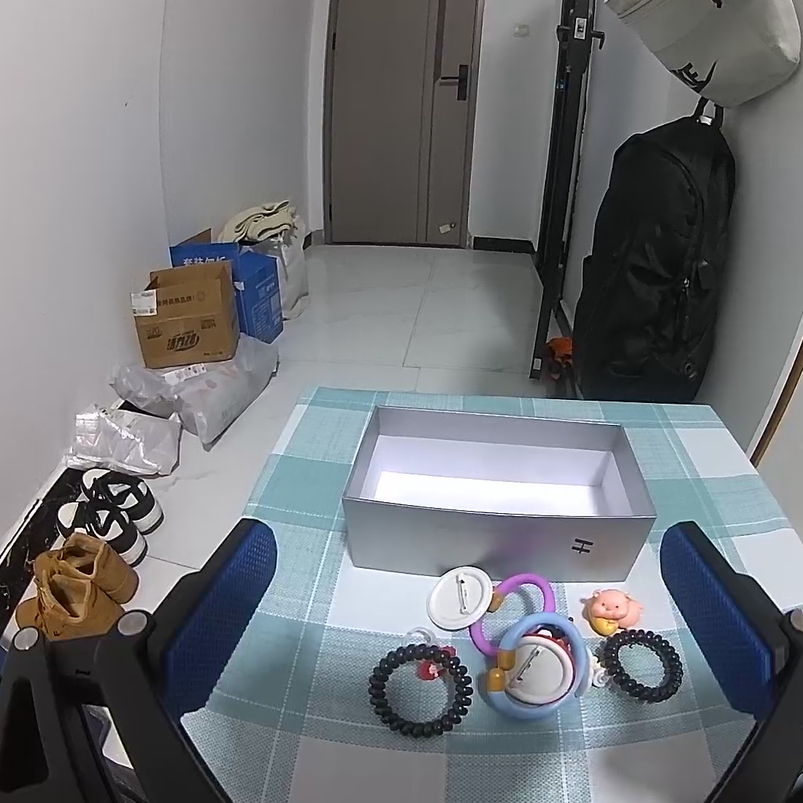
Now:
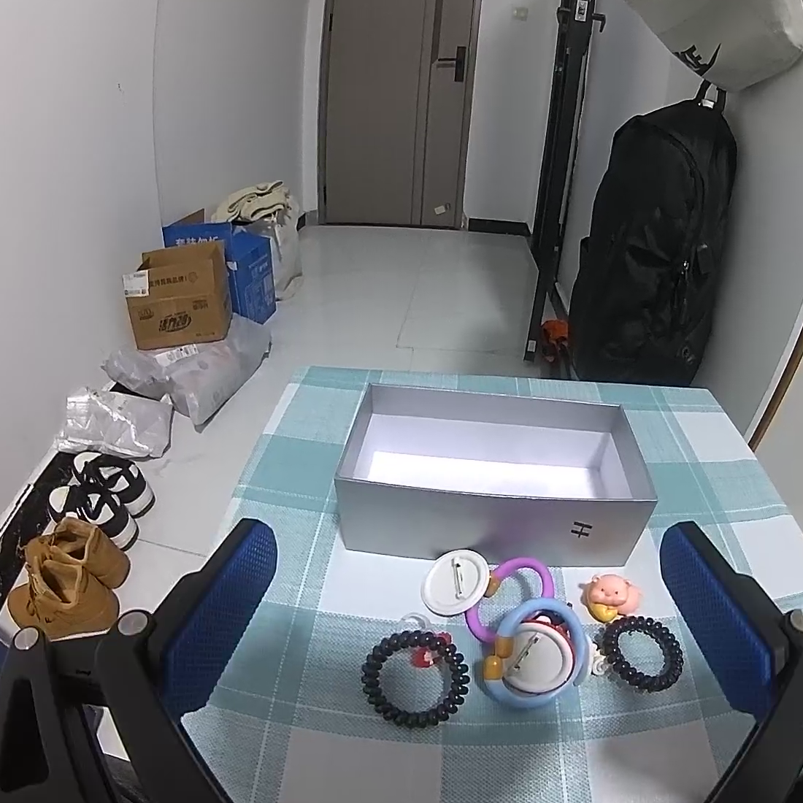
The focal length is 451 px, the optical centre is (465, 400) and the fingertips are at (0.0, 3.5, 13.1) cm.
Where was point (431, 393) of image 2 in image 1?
[436, 415]
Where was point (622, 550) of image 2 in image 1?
[622, 565]
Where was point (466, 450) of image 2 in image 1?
[470, 470]
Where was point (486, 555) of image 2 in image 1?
[490, 572]
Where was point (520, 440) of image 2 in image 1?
[524, 459]
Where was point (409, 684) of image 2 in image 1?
[414, 695]
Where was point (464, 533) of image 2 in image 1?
[468, 550]
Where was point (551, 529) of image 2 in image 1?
[553, 546]
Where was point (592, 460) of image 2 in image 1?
[594, 478]
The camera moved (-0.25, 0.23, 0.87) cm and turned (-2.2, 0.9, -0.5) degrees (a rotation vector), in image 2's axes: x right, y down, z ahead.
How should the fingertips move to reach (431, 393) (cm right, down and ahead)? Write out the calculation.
Match in image 1: (436, 415)
Lens distortion: small
Corrected for the turn = (436, 415) rotated by (2.2, -0.9, 0.5) degrees = (429, 397)
Shift in y = 397 − 393 = 4 px, too small to triangulate
Depth ≈ 31.1 cm
Right of the camera = (x − centre x) × depth / focal length = (431 − 465) × 31.1 / 451 = -2.3 cm
Down from the camera = (y − centre y) × depth / focal length = (393 − 400) × 31.1 / 451 = -0.5 cm
Offset = (right, down, depth) − fingertips = (-2.3, -0.5, 31.1) − (0.0, 3.5, 13.1) = (-2.3, -4.0, 18.0) cm
Between the fingers? no
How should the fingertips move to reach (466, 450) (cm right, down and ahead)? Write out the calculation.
Match in image 1: (470, 470)
Lens distortion: small
Corrected for the turn = (470, 470) rotated by (2.2, -0.9, 0.5) degrees = (462, 452)
Shift in x = 462 − 466 = -4 px, too small to triangulate
Depth ≈ 33.6 cm
Right of the camera = (x − centre x) × depth / focal length = (466 − 465) × 33.6 / 451 = 0.1 cm
Down from the camera = (y − centre y) × depth / focal length = (450 − 400) × 33.6 / 451 = 3.7 cm
Offset = (right, down, depth) − fingertips = (0.1, 3.7, 33.6) − (0.0, 3.5, 13.1) = (0.1, 0.2, 20.5) cm
Between the fingers? no
